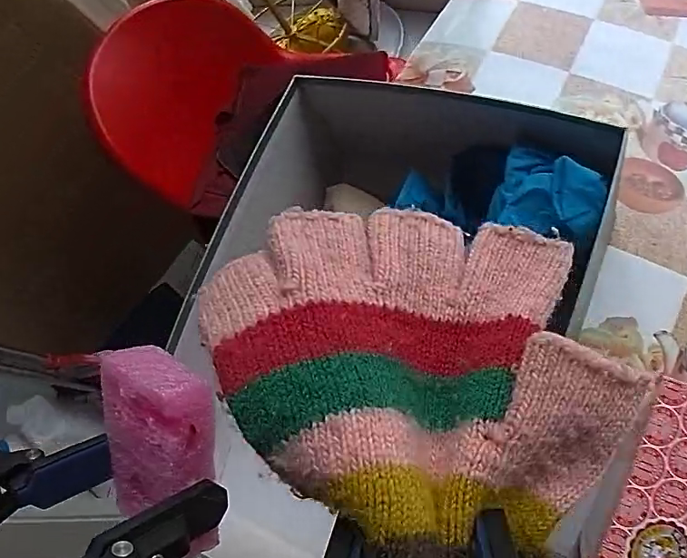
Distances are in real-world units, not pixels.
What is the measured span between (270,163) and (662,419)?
0.269m

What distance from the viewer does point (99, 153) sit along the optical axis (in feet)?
3.026

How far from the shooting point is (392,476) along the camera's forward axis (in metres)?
0.101

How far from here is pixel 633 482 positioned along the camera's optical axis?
15.7 centimetres

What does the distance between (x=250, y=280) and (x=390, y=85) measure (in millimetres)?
219

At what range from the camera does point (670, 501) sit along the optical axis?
14.9cm

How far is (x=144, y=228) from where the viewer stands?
1105mm

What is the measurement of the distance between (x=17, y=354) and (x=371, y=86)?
84.9 cm

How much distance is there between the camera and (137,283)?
1163 mm

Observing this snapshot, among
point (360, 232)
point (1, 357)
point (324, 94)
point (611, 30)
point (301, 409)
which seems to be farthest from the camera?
point (1, 357)

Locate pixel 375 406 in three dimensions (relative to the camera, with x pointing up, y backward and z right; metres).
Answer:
(-0.025, -0.108, 0.006)

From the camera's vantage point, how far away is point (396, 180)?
1.327 ft

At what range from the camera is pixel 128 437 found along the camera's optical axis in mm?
187

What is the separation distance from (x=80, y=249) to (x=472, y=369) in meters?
1.024

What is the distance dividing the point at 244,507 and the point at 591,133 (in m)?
0.323

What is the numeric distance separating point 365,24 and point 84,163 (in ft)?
1.987

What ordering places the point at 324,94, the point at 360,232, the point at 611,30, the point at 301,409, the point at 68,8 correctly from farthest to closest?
1. the point at 68,8
2. the point at 611,30
3. the point at 324,94
4. the point at 360,232
5. the point at 301,409

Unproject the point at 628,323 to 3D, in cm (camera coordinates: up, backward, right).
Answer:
(-2.3, -31.1, 17.4)

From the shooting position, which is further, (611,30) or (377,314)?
(611,30)

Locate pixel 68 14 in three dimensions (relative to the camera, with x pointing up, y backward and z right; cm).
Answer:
(42.1, -72.0, -42.7)

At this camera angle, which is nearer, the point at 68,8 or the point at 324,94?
the point at 324,94

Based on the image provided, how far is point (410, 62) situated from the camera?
444mm

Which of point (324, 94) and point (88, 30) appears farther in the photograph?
point (88, 30)
